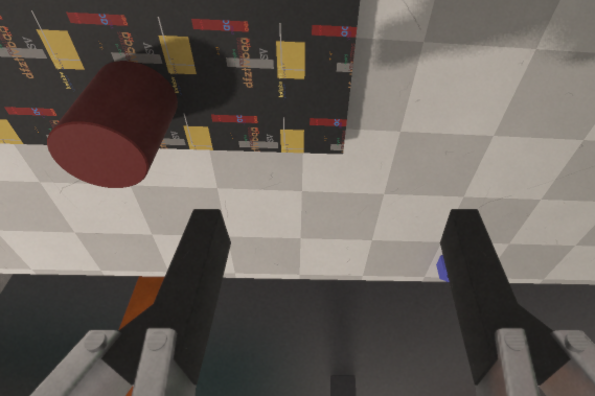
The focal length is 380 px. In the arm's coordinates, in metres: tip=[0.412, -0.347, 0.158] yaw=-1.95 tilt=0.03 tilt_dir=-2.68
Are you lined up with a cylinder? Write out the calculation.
Cylinder: at (115, 125)
Going straight down, the gripper lands at: (331, 97)
Gap right in the image ≈ -0.082 m
Gap up in the image ≈ 0.018 m (as if seen from straight overhead; perspective puts the point's pixel below the landing spot)
Image right, in the arm's axes = (cos(yaw), sin(yaw)) = (cos(-1.95), sin(-1.95)) = (-0.370, -0.929)
Image up, in the arm's axes = (-sin(yaw), cos(yaw)) = (0.929, -0.370)
Move = gap right * image right + gap up * image up = -0.082 * (-0.370, -0.929) + 0.018 * (0.929, -0.370) = (0.047, 0.070) m
Target = tip + move = (0.412, -0.347) + (0.047, 0.070) = (0.459, -0.277) m
Distance to move = sqrt(0.047^2 + 0.070^2) = 0.084 m
Lined up (within 0.02 m)? 0.084 >= 0.02, so no
